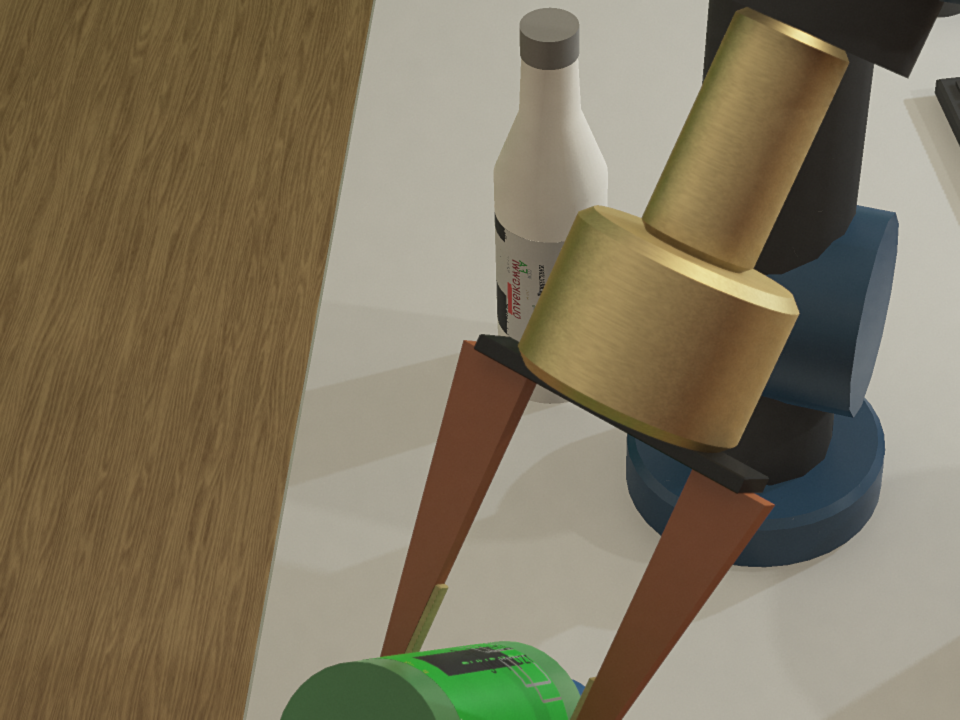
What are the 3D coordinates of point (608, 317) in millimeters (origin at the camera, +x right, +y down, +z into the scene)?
(41, -14, 818)

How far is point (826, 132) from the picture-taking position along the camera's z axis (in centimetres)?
118.8

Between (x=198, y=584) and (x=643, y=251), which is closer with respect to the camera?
(x=643, y=251)

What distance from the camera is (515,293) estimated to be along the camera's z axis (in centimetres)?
137.1

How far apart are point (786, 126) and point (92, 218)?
90.64 inches

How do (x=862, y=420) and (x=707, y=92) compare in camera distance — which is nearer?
(x=707, y=92)

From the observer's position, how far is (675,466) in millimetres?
1326

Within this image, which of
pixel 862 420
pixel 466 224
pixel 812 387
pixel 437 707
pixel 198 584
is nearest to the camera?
pixel 437 707

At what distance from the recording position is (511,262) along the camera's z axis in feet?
4.456

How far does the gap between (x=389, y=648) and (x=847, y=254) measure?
16.52 inches

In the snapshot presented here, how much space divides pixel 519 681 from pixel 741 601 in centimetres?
45.5

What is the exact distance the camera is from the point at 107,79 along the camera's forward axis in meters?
3.263

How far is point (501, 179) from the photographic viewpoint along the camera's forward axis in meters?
1.333

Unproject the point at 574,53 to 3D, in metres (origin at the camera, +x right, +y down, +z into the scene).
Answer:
(0.047, -0.153, 1.283)

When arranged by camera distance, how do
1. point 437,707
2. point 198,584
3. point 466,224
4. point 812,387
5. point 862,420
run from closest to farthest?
point 437,707 < point 812,387 < point 862,420 < point 466,224 < point 198,584

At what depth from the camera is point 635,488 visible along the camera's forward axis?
1.340 meters

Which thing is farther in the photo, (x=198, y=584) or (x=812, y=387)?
(x=198, y=584)

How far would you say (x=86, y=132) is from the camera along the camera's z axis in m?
3.181

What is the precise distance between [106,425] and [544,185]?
1.541m

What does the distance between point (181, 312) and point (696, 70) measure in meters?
1.373

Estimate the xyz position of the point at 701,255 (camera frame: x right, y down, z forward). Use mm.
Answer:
(72, -34, 830)

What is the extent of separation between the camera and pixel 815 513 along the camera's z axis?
1.300 m

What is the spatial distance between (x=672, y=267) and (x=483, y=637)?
0.510 metres
